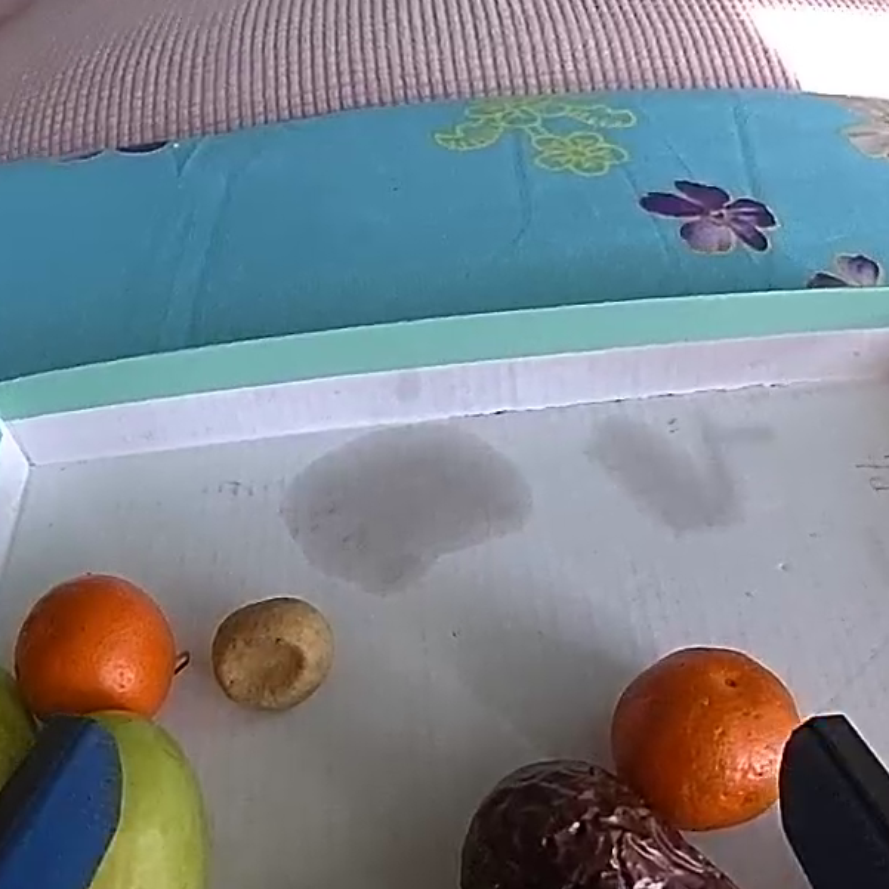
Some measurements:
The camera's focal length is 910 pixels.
Which is more close to camera, the shallow teal-rimmed tray or the small tan fruit?
A. the shallow teal-rimmed tray B. the small tan fruit

B

Jaw opening for the small tan fruit?
A. 2.5 cm B. 8.7 cm C. 4.7 cm

A

